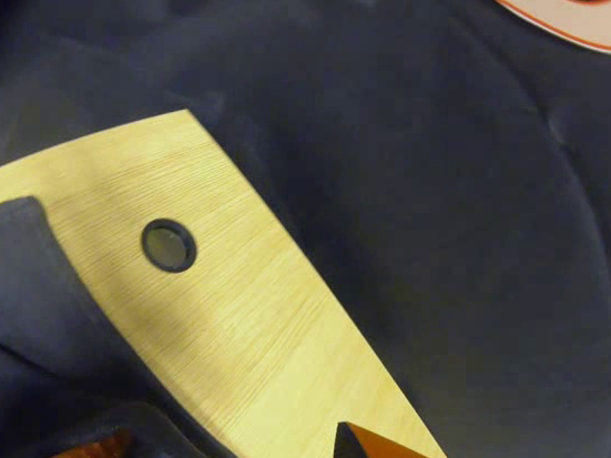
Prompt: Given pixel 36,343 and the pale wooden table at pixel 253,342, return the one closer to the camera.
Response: Closer: pixel 36,343

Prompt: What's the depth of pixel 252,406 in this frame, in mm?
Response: That's 303 mm.

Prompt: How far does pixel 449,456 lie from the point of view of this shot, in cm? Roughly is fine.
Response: Approximately 51 cm.

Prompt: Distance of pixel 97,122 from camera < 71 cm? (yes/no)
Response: yes

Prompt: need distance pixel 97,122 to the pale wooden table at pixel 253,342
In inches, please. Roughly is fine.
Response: Somewhere around 20 in.

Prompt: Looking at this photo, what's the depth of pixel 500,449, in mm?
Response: I'd say 432 mm.

